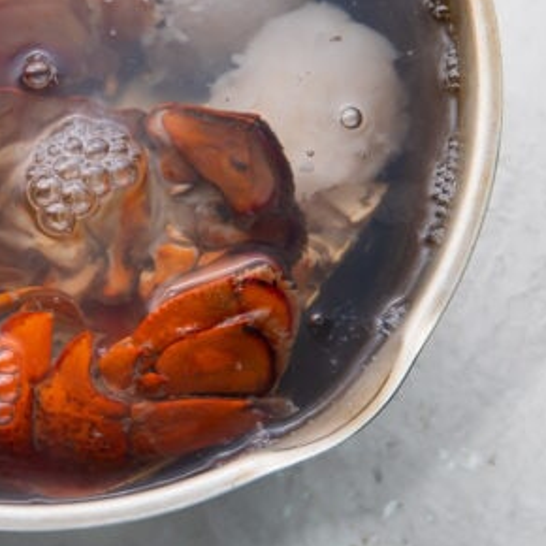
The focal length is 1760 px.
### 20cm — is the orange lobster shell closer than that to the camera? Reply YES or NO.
NO

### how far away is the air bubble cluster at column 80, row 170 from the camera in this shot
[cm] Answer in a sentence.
The depth is 39.0cm.

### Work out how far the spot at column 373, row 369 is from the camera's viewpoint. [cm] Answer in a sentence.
I'd estimate 38.4cm.

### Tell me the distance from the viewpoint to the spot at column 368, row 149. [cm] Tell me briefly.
Close to 39.5cm.

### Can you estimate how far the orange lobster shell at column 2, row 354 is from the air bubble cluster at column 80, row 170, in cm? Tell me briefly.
4.4cm

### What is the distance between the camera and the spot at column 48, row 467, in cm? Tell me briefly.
38.6cm from the camera.

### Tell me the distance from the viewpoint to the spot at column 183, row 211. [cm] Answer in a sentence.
That's 39.2cm.

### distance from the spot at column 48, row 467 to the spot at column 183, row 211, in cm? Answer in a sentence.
That's roughly 6.4cm.

